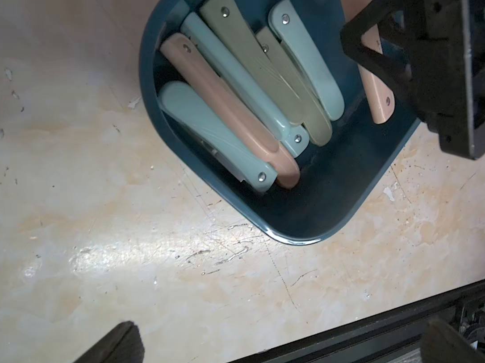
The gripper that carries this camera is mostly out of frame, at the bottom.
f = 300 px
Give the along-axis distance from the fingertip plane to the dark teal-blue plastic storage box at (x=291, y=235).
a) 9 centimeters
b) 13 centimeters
a
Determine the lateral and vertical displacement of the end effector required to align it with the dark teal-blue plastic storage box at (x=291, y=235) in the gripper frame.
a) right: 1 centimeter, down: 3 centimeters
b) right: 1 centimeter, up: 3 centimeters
a
